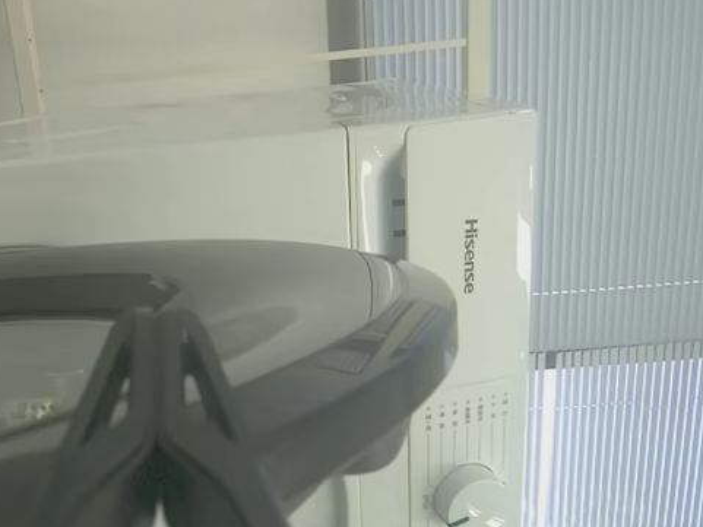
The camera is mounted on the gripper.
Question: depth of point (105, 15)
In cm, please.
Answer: I'd say 96.8 cm.

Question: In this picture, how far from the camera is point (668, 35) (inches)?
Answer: Roughly 44.4 in from the viewpoint.

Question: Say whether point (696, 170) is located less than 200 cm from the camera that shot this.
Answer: yes

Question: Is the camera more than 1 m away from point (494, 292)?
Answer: no

